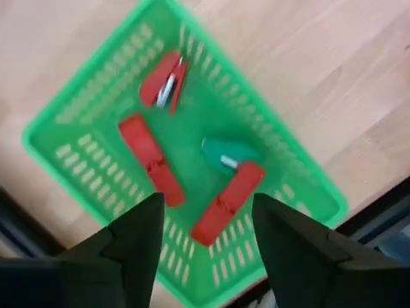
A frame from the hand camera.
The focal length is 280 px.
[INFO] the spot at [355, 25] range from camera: 19 centimetres
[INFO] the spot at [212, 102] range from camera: 20 centimetres
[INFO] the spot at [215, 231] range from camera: 20 centimetres
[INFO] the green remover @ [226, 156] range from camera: 19 centimetres
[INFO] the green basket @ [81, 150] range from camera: 18 centimetres
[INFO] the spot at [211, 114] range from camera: 20 centimetres
